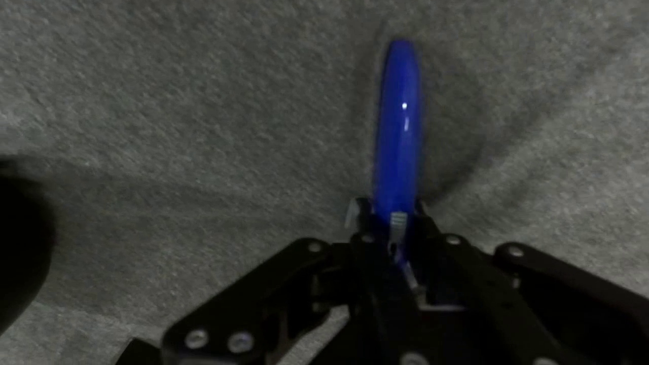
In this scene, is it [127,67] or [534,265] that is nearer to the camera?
[534,265]

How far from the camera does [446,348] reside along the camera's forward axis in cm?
8.3

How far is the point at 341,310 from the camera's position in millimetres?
201

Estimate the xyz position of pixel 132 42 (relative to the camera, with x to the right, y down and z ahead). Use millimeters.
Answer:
(-74, -55, 145)

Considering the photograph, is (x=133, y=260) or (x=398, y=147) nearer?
(x=398, y=147)

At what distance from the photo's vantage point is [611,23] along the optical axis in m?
0.149

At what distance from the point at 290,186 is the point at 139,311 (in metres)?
0.110

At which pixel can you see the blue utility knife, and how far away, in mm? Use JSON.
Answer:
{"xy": [399, 126], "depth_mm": 136}

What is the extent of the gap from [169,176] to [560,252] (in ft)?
0.645

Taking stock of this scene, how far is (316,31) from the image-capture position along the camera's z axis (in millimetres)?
146

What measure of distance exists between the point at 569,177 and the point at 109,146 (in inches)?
8.25

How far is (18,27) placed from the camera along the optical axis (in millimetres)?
141

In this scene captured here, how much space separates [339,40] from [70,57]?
10.6 cm

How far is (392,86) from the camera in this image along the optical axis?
0.136 meters

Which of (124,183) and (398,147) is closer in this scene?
(398,147)

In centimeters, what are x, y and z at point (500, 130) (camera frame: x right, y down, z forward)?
(7.8, -2.4, 16.5)

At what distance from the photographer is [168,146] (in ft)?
0.534

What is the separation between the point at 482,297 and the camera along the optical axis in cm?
9.1
